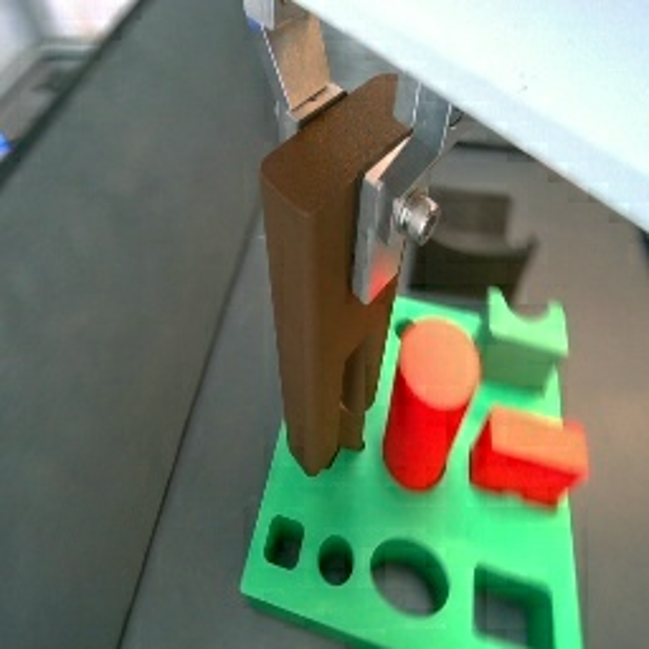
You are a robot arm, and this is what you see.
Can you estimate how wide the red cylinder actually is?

Approximately 46 mm

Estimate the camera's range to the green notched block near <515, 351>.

Approximately 317 mm

